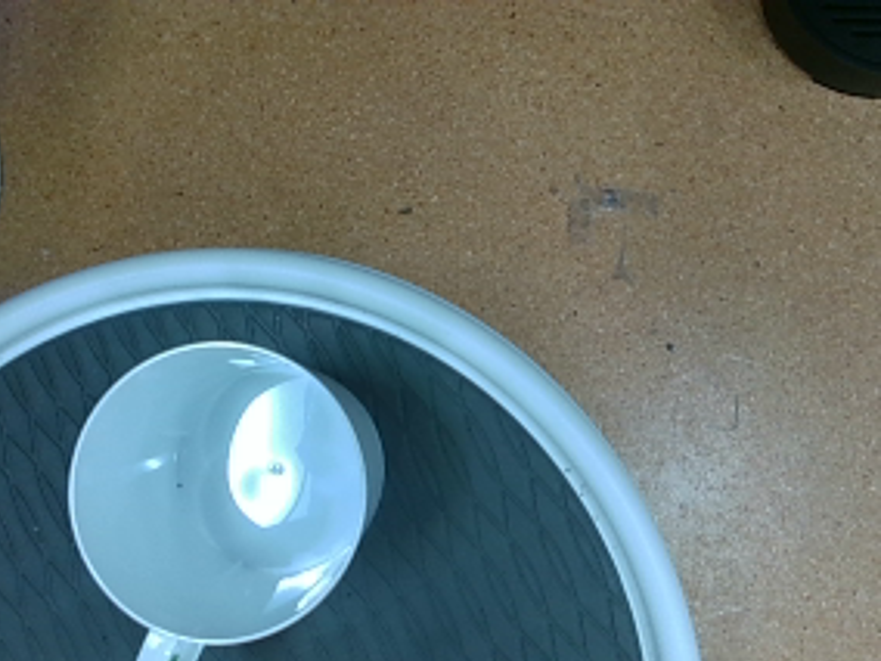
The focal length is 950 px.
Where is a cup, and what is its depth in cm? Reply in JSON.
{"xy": [228, 467], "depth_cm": 30.2}
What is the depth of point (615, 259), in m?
0.480
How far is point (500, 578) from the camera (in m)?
0.301
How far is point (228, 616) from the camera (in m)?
0.244
